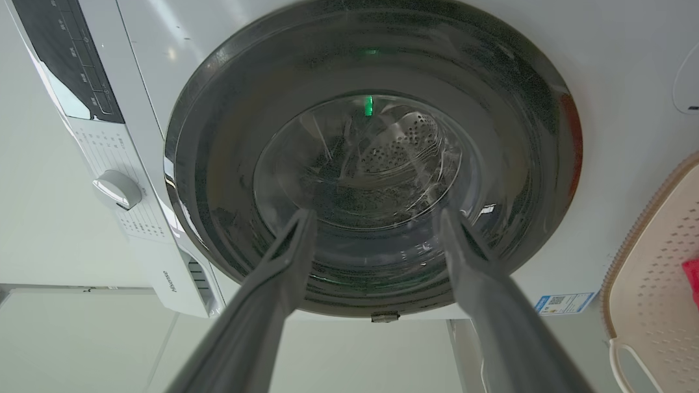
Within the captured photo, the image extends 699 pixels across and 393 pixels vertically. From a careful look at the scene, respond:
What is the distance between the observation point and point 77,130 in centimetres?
41.2

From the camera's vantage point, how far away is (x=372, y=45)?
10.99 inches

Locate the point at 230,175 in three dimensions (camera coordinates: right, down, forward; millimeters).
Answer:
(-137, -25, 380)

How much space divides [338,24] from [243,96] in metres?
0.115

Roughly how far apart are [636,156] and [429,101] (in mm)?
318

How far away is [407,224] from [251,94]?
1.011ft

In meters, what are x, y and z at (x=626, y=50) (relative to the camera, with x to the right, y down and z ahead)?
(0.302, -0.160, 0.323)

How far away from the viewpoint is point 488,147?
35.7 centimetres

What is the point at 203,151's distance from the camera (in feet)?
1.151

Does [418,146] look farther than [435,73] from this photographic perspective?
Yes

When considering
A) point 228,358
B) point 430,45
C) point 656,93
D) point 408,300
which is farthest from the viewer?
point 408,300

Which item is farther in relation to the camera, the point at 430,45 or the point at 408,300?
the point at 408,300

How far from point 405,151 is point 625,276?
0.351 metres

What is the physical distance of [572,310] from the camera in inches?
23.50

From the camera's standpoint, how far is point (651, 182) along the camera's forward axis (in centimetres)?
42.4

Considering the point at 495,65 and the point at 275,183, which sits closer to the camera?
the point at 495,65

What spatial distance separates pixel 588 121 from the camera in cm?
36.8

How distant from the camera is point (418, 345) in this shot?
1421mm

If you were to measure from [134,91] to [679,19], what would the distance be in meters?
0.599

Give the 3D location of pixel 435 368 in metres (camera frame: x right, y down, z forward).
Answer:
(0.374, 0.752, 1.363)

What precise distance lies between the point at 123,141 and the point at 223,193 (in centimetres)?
14.4

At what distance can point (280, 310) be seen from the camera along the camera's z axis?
0.285 ft

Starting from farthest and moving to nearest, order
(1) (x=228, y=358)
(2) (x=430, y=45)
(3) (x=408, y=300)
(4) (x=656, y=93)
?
(3) (x=408, y=300) > (4) (x=656, y=93) > (2) (x=430, y=45) > (1) (x=228, y=358)
